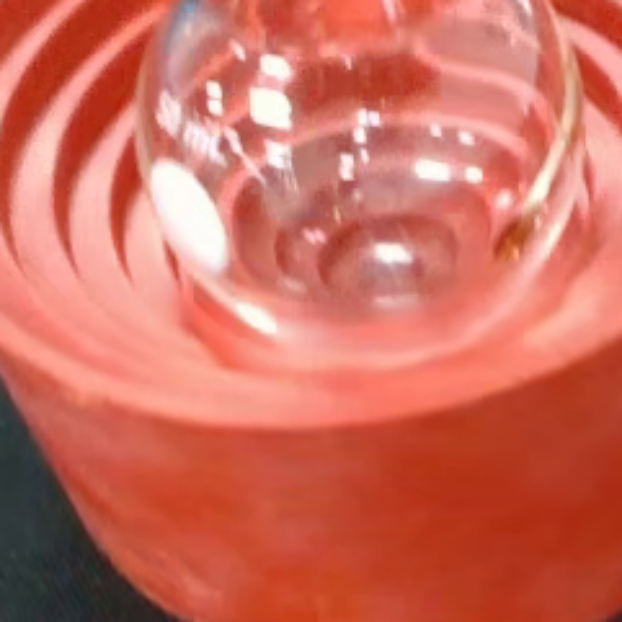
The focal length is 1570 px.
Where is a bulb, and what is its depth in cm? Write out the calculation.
Pixel: (357, 91)
Edge pixels: (140, 90), (579, 90)
Apparent size = 579 - 140 = 439 px
Physical size ~ 4.7 cm
Distance = focal length * physical size / apparent size = 1570 * 4.7 / 439 = 16.8 cm
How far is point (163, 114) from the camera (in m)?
0.163
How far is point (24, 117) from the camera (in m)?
0.180
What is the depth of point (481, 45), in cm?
16.1
